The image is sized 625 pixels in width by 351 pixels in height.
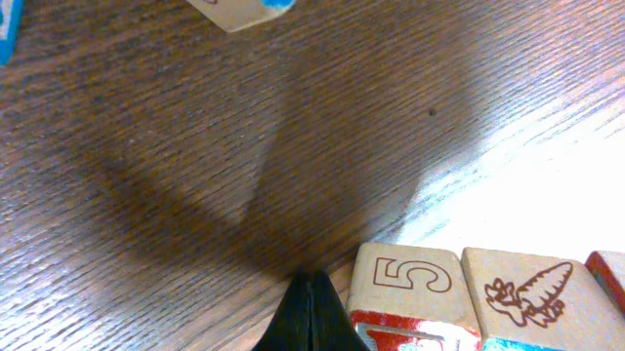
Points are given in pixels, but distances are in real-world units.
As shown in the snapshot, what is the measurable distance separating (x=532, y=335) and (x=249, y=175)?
78 millimetres

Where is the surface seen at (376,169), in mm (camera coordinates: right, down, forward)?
(19, -2, 96)

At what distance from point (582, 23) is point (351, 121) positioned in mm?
105

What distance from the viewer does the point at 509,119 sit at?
0.382ft

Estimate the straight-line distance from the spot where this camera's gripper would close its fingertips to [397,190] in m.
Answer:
0.041

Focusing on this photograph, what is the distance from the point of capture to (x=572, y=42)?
119mm

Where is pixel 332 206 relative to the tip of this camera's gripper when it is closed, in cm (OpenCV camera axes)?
(0.7, -2.5, -0.2)

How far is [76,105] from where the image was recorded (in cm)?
5.9

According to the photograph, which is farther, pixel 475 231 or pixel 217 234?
pixel 475 231

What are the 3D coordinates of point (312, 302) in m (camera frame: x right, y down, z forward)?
(0.000, 0.033, 0.082)

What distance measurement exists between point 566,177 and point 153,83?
0.576ft

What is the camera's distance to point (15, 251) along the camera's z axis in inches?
2.45

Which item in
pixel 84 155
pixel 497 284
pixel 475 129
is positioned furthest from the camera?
pixel 475 129

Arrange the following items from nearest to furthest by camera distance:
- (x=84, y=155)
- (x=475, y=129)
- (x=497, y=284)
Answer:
(x=84, y=155) < (x=497, y=284) < (x=475, y=129)

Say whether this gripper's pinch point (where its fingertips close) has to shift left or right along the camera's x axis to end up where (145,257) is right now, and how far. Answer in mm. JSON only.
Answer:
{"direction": "left", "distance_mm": 39}

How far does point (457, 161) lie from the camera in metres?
0.111

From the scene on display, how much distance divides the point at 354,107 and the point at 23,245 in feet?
0.260

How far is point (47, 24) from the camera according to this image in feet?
0.177

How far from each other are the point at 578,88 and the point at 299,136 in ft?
0.414

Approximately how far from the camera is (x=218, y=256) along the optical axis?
0.082 meters

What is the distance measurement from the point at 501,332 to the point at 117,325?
92 millimetres

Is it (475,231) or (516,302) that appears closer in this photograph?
(516,302)

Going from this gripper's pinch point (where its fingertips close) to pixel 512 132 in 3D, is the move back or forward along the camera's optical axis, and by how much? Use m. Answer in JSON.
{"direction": "forward", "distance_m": 0.024}

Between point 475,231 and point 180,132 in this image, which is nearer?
point 180,132

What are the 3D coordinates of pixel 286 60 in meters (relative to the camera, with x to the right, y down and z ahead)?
(-0.006, -0.027, 0.074)

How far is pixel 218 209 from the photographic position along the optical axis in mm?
78

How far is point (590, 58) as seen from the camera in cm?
12.7
